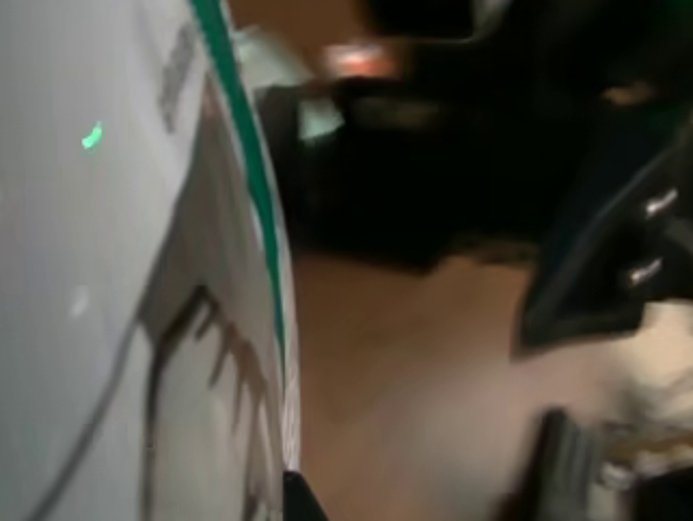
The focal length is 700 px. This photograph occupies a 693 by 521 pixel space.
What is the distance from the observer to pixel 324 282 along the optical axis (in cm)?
58.2

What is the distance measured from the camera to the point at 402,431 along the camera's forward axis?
55.3cm

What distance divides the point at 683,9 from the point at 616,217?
0.378ft

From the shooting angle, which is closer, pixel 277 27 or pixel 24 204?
pixel 24 204

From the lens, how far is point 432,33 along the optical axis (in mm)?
231

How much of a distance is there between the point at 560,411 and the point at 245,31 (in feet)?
1.57

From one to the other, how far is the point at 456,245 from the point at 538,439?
0.47m

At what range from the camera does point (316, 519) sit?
0.08m

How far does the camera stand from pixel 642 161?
19.8 centimetres

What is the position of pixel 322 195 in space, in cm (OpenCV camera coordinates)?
(-1.0, -2.5, 27.0)

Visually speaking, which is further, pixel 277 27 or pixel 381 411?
pixel 277 27

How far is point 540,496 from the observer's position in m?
0.61

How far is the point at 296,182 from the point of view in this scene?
10.44 inches

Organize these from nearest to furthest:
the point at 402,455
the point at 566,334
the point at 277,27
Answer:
the point at 566,334
the point at 402,455
the point at 277,27

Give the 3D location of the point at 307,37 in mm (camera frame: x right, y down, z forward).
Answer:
(-45, -246, 779)

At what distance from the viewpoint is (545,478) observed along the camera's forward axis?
2.050ft

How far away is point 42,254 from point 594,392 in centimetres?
80.9

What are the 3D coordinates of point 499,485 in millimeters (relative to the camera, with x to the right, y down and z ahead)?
(122, 184, 601)

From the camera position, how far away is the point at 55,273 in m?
0.06

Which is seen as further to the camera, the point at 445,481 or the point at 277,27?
the point at 277,27

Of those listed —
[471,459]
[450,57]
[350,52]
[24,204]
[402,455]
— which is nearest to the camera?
[24,204]

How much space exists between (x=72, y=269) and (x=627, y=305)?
18.8 cm

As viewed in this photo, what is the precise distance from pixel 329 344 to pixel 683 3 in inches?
13.66
